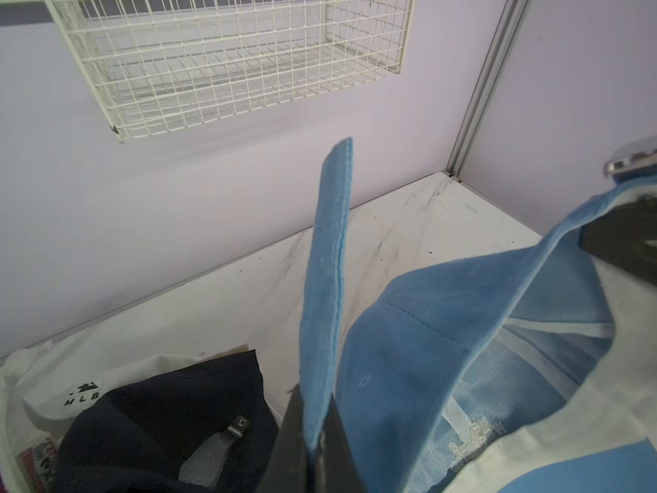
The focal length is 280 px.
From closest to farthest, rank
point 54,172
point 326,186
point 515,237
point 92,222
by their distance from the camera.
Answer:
point 326,186 → point 54,172 → point 92,222 → point 515,237

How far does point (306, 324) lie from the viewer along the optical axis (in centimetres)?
8.1

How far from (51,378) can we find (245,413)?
0.311 m

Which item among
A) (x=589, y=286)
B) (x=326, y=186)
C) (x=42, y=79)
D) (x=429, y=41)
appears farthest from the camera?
(x=429, y=41)

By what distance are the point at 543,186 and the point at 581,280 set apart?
0.639 m

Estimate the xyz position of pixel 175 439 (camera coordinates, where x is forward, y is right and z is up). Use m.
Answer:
(0.260, -0.148, -0.173)

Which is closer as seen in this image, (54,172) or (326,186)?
(326,186)

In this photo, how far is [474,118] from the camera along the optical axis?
2.251 feet

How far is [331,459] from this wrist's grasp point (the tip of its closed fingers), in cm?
3.2

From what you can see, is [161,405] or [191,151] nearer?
[161,405]

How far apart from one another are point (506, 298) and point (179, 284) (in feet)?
1.700

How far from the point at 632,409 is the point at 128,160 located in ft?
1.598

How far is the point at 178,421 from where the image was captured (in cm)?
26.8

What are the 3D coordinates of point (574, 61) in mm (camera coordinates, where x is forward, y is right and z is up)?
(518, 442, 313)

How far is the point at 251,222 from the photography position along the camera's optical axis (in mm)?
513

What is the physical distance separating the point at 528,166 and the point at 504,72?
198mm

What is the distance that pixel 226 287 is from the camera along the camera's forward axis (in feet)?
1.565

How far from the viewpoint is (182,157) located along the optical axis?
378mm

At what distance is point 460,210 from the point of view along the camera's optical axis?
646 mm

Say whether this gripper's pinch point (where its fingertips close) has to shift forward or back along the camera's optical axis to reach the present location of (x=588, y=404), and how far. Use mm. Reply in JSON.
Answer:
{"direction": "forward", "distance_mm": 62}

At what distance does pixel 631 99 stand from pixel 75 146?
818 millimetres

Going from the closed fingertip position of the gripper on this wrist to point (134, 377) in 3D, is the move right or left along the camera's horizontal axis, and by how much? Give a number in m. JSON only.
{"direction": "left", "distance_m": 0.208}

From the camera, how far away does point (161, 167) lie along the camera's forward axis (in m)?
0.369

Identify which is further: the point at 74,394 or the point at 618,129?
the point at 618,129

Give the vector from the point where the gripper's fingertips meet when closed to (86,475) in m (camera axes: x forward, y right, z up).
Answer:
(0.062, -0.139, -0.078)

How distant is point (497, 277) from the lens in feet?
0.364

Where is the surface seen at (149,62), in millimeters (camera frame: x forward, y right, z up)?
(288, -195, 188)
